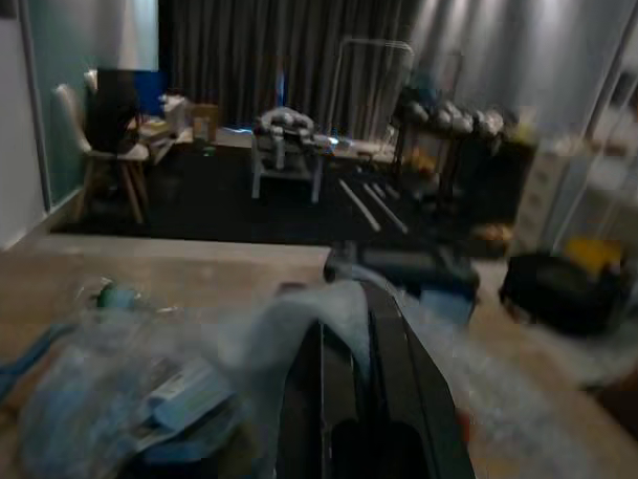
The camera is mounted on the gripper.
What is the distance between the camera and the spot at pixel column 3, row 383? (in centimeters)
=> About 35.5 centimeters from the camera.
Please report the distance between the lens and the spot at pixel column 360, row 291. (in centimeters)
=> Roughly 9.2 centimeters from the viewpoint.
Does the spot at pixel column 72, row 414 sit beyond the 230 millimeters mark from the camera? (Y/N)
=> Y
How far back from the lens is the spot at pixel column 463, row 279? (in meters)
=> 0.545 meters from the camera.
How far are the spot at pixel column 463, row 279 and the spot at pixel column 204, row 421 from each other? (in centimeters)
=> My estimate is 36.1 centimeters.
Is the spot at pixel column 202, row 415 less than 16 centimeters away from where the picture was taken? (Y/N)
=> N
